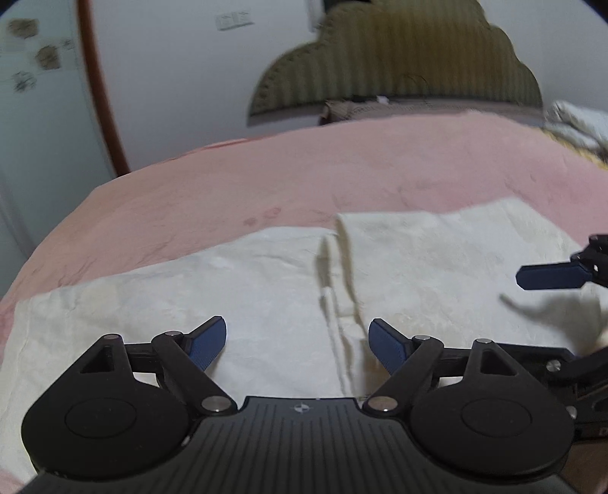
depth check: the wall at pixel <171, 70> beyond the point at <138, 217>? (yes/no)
yes
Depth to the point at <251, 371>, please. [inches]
about 6.0in
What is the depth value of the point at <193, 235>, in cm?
about 29.9cm
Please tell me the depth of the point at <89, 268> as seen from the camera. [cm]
about 26.4cm
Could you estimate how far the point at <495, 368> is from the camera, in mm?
about 72mm
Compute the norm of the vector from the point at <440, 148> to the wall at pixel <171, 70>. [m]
about 1.279m
